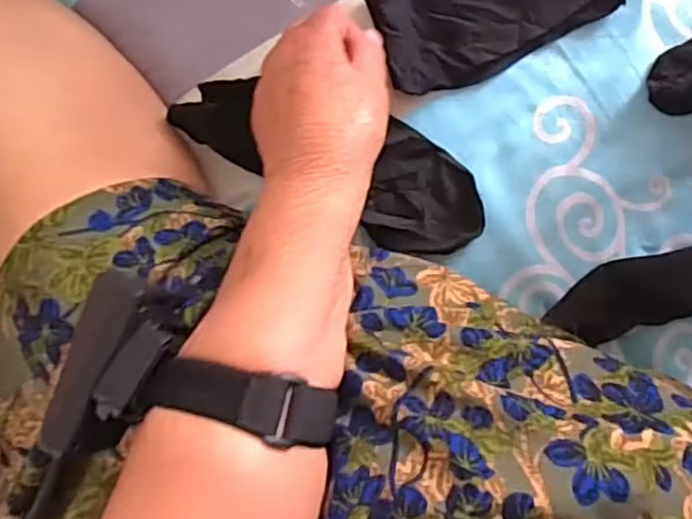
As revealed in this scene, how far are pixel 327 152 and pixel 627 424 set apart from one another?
0.180 m

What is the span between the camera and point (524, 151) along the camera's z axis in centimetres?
38.5

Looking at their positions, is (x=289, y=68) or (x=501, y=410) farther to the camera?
(x=289, y=68)

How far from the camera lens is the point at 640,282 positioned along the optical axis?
0.358m

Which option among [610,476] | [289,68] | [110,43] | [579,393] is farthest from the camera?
[110,43]

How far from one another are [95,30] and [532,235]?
305 millimetres

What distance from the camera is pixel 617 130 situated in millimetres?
371

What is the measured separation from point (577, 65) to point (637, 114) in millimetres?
47

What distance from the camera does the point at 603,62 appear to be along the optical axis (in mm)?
371

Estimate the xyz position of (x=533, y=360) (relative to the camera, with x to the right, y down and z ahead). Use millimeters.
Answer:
(90, 48, 319)

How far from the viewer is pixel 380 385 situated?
31.8 cm

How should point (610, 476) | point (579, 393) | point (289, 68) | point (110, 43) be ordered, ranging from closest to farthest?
point (610, 476) < point (579, 393) < point (289, 68) < point (110, 43)

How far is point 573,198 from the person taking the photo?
37.8 cm

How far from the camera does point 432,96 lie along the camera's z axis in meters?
0.394

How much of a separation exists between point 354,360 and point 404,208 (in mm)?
108

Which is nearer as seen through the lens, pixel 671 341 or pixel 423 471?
pixel 423 471

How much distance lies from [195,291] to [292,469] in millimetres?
99

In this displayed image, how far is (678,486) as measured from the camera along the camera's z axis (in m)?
0.277

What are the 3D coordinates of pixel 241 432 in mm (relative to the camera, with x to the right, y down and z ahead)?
(-37, 64, 283)

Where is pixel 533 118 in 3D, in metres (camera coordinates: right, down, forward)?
(0.111, -0.083, 0.383)

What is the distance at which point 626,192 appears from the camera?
1.227 ft

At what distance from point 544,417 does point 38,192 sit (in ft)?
0.963
